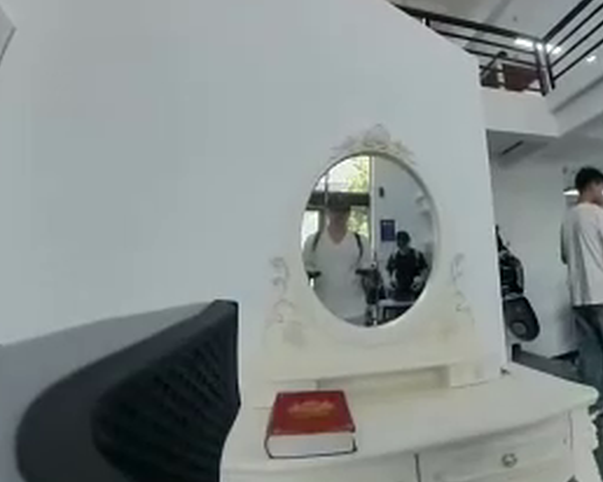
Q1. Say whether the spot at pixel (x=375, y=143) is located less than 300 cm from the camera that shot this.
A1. yes

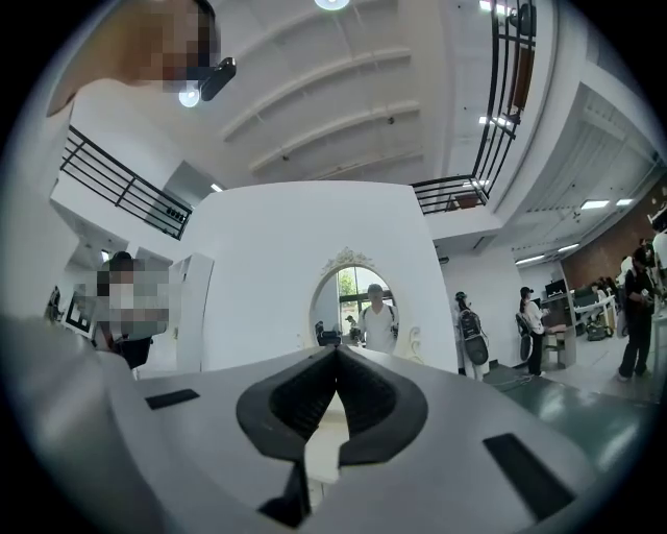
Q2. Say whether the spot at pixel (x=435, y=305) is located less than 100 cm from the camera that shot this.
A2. yes

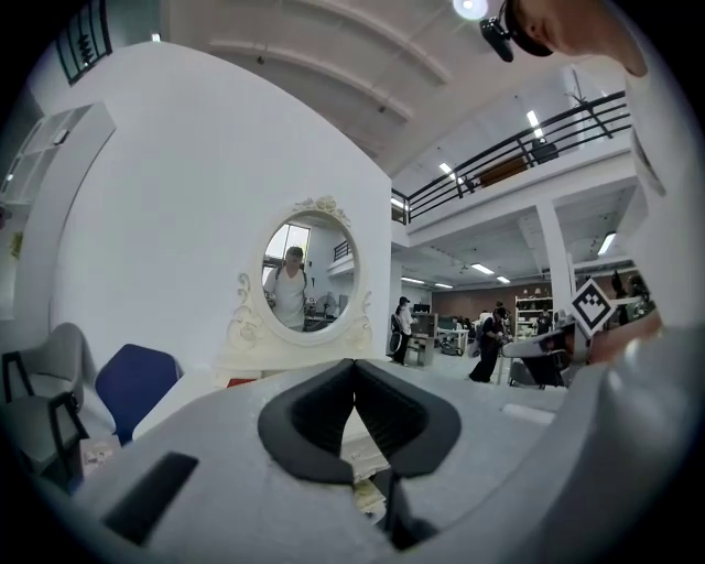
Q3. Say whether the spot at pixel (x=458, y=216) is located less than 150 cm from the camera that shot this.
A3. no

